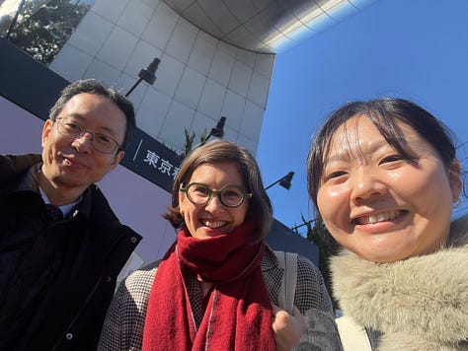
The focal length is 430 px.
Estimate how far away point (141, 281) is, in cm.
86.5
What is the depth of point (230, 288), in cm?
81.8
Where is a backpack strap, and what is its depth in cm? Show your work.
Location: (287, 280)
Opposite edges: (287, 252), (287, 312)
Span in pixels = 312 - 252 = 60 px
Real span ≈ 11.3 cm
Depth = focal length × real span / span in pixels = 430 × 11.3 / 60 = 81.0 cm
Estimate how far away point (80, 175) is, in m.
0.952
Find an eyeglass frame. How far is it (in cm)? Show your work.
Location: (215, 192)
Opposite edges: (179, 190), (251, 196)
Span in pixels = √((251 - 179)² + (196 - 190)²) = 72 px
Real span ≈ 14.8 cm
Depth = focal length × real span / span in pixels = 430 × 14.8 / 72 = 88.4 cm
